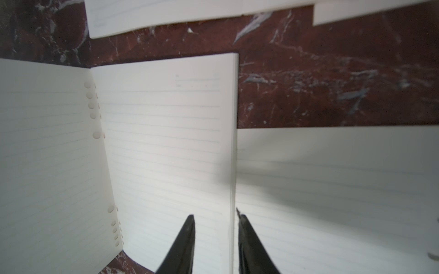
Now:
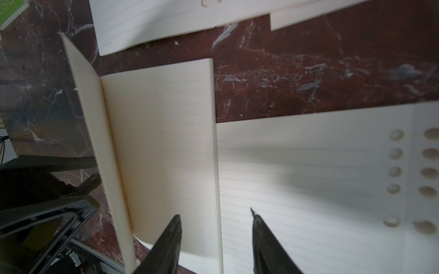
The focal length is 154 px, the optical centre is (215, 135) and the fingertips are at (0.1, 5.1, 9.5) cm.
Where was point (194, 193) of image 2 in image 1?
[205, 208]
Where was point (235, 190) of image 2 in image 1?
[254, 207]
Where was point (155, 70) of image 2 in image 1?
[163, 63]
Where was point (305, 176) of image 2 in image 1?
[337, 196]
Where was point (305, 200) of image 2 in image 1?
[335, 223]
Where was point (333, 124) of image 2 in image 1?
[379, 140]
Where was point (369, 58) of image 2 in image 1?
[432, 68]
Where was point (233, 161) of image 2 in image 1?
[253, 174]
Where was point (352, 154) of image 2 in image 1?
[396, 176]
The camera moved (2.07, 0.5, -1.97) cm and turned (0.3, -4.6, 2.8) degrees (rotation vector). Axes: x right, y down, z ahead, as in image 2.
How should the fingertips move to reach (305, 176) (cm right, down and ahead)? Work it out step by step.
Same point in image 1: (337, 196)
Lens distortion: small
Without the rotation = (337, 196) rotated by (-0.3, 4.6, -2.8) degrees = (362, 195)
Disparity in x = 362 - 305 = 57 px
Pixels from centre = 362 - 215 = 147 px
Depth = (focal length · move right - pixels from centre · move ahead) / disparity = (154 · 2.07 - 147 · (-1.97)) / 57 = (318.78 - (-289.59)) / 57 = 608.37 / 57 = 10.7 cm
Right of the camera ≈ 6.2 cm
Down from the camera ≈ 2.7 cm
Offset = (right, down, depth) - fingertips = (6.2, 2.7, 10.7) - (0.1, 5.1, 9.5) = (6.1, -2.4, 1.2) cm
Is that point where the fingertips would close? no
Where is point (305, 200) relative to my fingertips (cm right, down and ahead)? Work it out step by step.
Same point in image 1: (335, 223)
Lens distortion: small
Without the rotation = (335, 223) rotated by (-0.3, 4.6, -2.8) degrees = (361, 224)
Disparity in x = 361 - 305 = 56 px
Pixels from centre = 361 - 215 = 146 px
Depth = (focal length · move right - pixels from centre · move ahead) / disparity = (154 · 2.07 - 146 · (-1.97)) / 56 = (318.78 - (-287.62)) / 56 = 606.4 / 56 = 10.8 cm
Right of the camera ≈ 6.3 cm
Down from the camera ≈ 4.3 cm
Offset = (right, down, depth) - fingertips = (6.3, 4.3, 10.8) - (0.1, 5.1, 9.5) = (6.2, -0.8, 1.3) cm
Is that point where the fingertips would close? no
